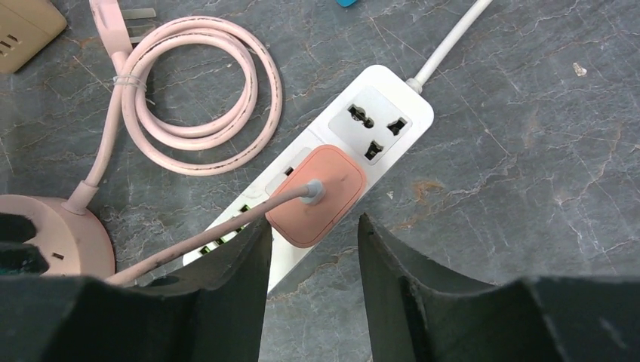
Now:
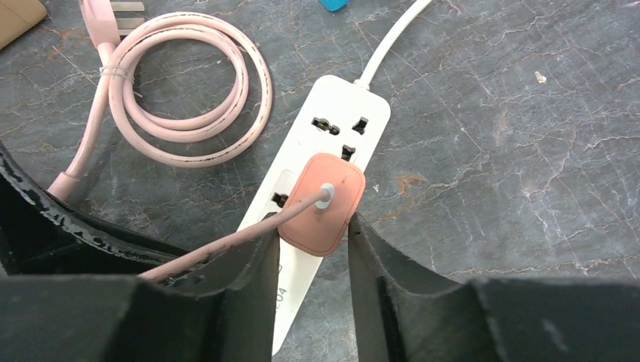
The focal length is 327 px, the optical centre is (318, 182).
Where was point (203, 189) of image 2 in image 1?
[214, 196]
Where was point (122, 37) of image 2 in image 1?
[134, 45]
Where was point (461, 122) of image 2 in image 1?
[485, 123]
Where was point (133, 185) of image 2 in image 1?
[148, 191]
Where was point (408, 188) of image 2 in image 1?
[425, 195]
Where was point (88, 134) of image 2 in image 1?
[104, 143]
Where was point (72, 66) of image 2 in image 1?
[90, 75]
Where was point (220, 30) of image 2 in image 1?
[229, 33]
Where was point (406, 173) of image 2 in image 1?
[423, 179]
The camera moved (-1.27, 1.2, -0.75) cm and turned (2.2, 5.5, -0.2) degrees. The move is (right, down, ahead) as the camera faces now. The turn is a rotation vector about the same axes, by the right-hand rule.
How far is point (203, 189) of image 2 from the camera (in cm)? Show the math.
Same point in image 1: (214, 196)
Lens distortion: small
Without the rotation = (214, 196) rotated by (-2.2, -5.5, 0.2) degrees = (178, 209)
Parallax in x = 178 - 203 = -25 px
Pixels from centre = 178 - 318 = -140 px
Depth = (focal length * move right - pixels from centre * move ahead) / parallax = (327 * (-1.27) - (-140) * (-0.75)) / (-25) = (-415.29 - 105) / (-25) = -520.29 / (-25) = 20.8 cm
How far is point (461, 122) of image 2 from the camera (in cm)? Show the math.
Same point in image 1: (485, 123)
Lens distortion: small
Without the rotation = (485, 123) rotated by (-2.2, -5.5, 0.2) degrees = (446, 139)
Parallax in y = 139 - 122 = 17 px
Pixels from centre = 139 - 182 = -43 px
Depth = (focal length * move down - pixels from centre * move ahead) / parallax = (327 * 1.2 - (-43) * (-0.75)) / 17 = (392.4 - 32.25) / 17 = 360.15 / 17 = 21.2 cm
